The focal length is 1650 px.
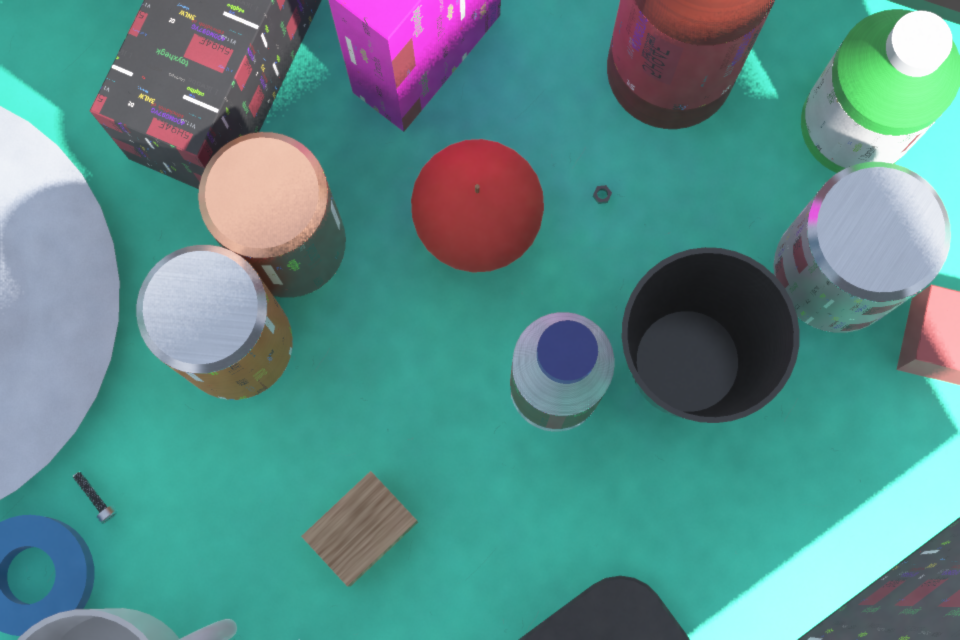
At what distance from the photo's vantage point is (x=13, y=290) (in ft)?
3.124

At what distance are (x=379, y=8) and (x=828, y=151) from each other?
0.287m

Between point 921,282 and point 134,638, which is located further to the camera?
point 134,638

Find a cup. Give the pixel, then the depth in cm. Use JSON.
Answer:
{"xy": [710, 335], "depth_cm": 94.7}

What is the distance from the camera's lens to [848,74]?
864mm

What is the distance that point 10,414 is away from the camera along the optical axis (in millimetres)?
935

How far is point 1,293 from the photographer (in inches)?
37.48

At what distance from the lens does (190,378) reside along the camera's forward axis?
86.2 cm

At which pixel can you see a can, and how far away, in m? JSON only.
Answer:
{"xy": [274, 212], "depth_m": 0.838}

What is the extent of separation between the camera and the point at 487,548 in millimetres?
931

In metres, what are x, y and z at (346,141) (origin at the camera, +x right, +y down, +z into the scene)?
(-0.078, -0.105, 0.970)

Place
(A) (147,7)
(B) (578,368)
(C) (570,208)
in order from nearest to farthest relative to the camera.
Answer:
(B) (578,368)
(A) (147,7)
(C) (570,208)

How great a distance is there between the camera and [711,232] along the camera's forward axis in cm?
96.1

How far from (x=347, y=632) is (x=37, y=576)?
0.178 m

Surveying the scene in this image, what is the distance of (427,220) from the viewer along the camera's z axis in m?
0.905

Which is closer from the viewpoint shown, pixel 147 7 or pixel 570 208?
pixel 147 7

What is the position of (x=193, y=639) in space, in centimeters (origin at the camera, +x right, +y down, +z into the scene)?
(-14.8, 16.5, 85.4)

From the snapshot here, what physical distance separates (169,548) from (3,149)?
25.0 cm

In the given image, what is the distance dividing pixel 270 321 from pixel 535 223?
161mm
